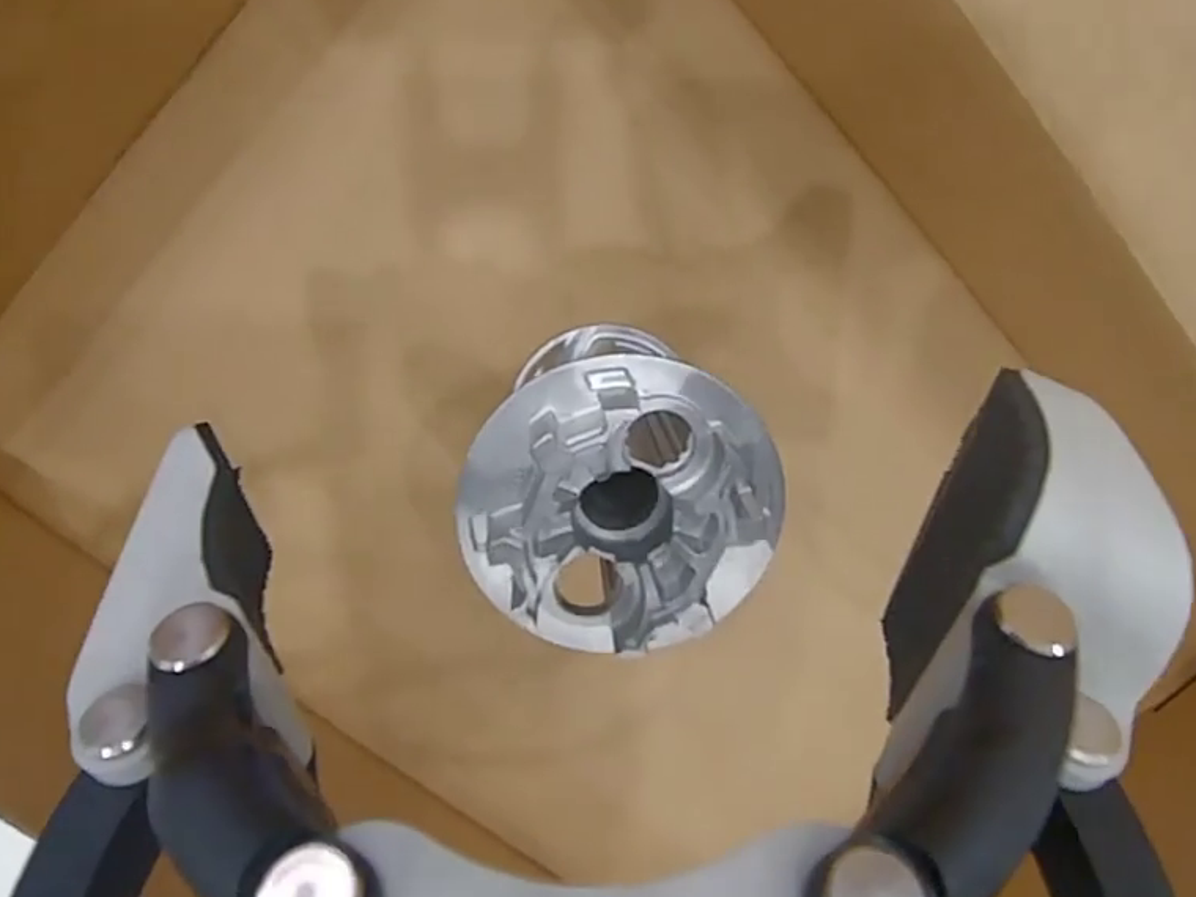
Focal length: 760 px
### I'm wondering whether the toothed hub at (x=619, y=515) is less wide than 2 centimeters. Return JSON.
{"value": false}

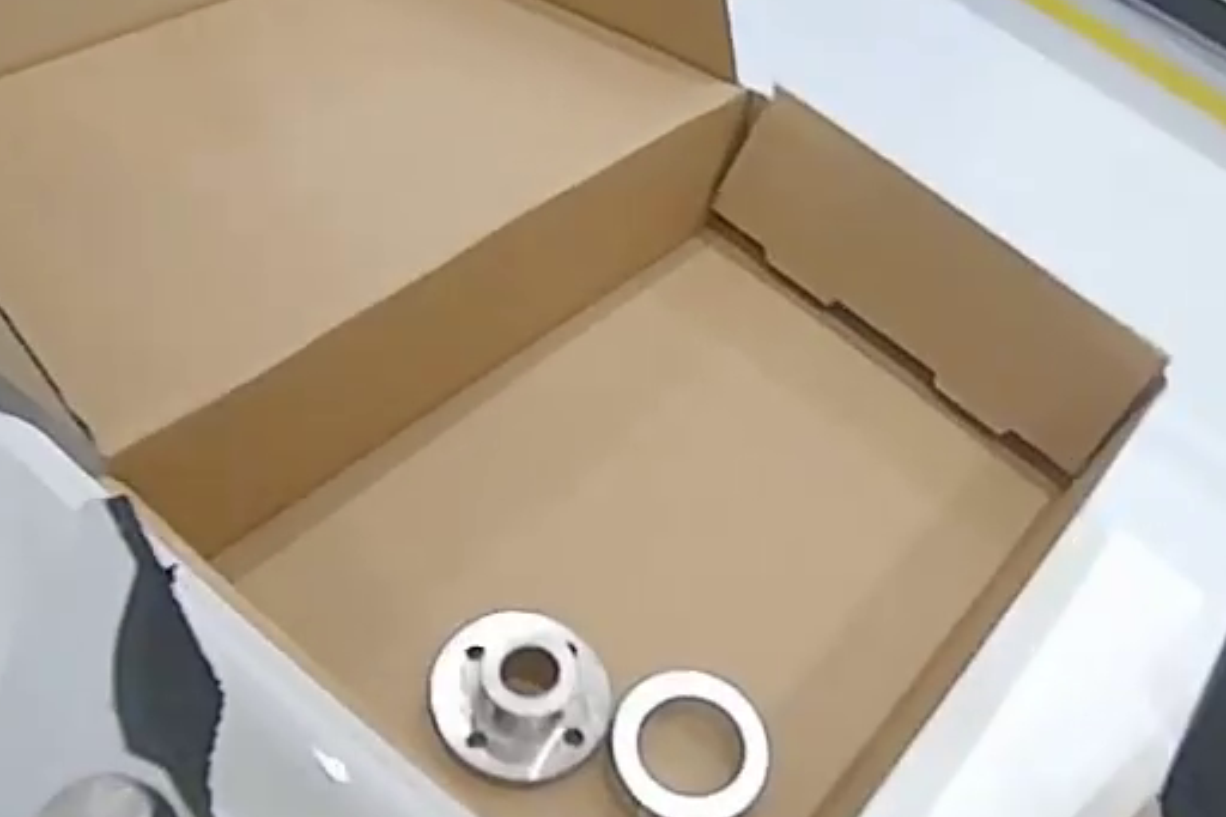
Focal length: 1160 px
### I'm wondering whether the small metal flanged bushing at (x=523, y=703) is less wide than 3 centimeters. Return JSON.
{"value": false}

